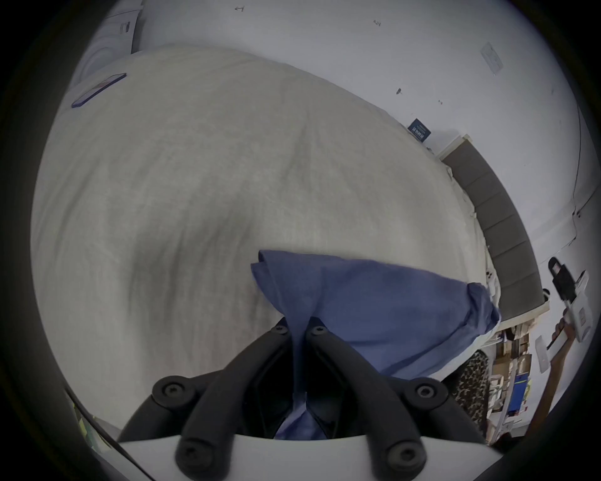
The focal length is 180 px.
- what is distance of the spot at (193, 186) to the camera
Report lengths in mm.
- 145mm
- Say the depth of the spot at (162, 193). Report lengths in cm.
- 13cm
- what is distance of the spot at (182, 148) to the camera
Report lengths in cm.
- 15cm
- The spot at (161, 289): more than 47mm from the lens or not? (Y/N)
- Y
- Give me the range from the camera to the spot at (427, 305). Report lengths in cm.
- 20cm
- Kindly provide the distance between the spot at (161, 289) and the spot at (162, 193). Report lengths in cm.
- 9cm
